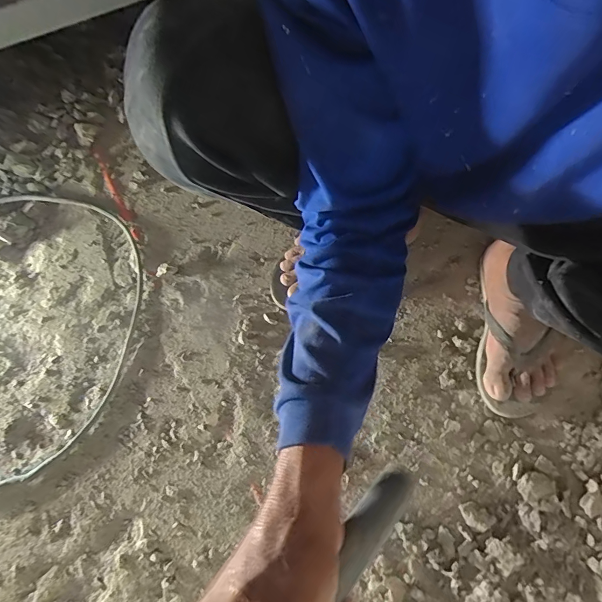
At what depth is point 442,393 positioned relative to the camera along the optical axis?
1.827 feet

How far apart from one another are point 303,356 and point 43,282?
59.3 cm

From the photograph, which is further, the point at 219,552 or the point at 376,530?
the point at 219,552

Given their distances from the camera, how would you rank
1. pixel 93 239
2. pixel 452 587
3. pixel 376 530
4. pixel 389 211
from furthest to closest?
1. pixel 93 239
2. pixel 452 587
3. pixel 389 211
4. pixel 376 530

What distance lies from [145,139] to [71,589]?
52.8cm

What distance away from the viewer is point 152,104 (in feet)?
0.825

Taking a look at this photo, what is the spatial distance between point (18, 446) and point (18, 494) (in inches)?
2.49

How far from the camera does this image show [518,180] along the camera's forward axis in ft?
0.890

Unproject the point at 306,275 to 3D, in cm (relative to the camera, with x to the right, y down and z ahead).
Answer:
(0.4, -1.9, 31.1)

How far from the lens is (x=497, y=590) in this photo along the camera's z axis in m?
0.442

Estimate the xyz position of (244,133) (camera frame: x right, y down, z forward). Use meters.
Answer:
(-0.041, -0.121, 0.289)

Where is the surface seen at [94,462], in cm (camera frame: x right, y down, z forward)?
(-27.7, 21.7, 53.6)

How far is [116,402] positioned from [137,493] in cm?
12.8

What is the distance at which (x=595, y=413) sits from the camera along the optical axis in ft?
1.737

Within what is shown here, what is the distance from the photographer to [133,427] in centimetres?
55.6

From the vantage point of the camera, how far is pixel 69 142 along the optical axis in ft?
2.643

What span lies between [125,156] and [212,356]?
0.442 meters

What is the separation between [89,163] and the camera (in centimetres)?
77.4

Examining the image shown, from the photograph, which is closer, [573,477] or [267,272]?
[573,477]

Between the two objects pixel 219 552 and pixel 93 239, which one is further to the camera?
pixel 93 239

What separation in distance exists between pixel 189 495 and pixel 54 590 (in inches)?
7.27

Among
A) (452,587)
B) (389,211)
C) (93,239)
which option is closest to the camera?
(389,211)

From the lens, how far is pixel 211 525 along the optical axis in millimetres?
497
